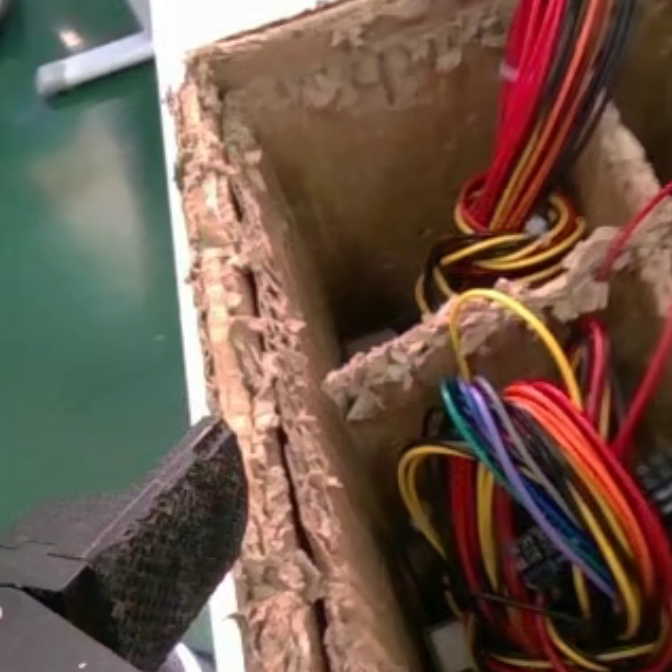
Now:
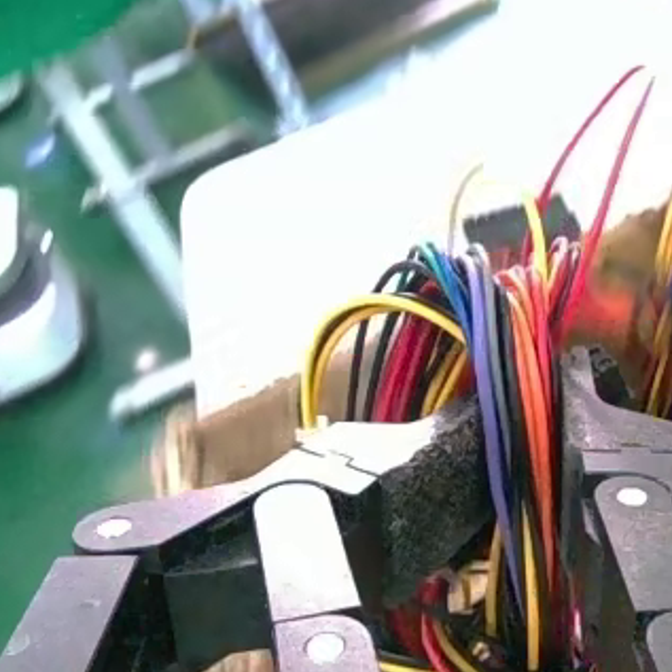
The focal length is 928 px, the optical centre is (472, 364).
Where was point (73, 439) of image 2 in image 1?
out of view
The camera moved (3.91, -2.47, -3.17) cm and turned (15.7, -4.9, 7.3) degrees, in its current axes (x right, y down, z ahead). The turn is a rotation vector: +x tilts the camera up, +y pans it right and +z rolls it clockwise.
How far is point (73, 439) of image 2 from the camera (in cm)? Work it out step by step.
Match in image 1: out of view, so can't triangulate
Depth ≈ 168.2 cm
